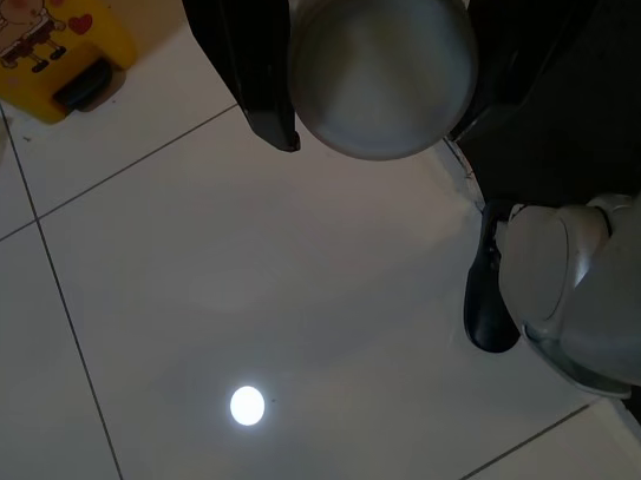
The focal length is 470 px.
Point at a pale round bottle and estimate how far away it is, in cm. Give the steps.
Location: (383, 60)
Opposite edges: (291, 38), (474, 34)
Apparent size = √((474 − 291)² + (38 − 34)²) = 183 px
Physical size ≈ 3.3 cm
Distance from the camera = focal length × physical size ÷ apparent size = 470 × 3.3 ÷ 183 = 8.5 cm
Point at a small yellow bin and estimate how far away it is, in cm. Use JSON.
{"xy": [28, 13], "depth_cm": 52.0}
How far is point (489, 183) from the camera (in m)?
0.617
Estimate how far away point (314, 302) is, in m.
0.594
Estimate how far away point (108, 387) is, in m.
0.618
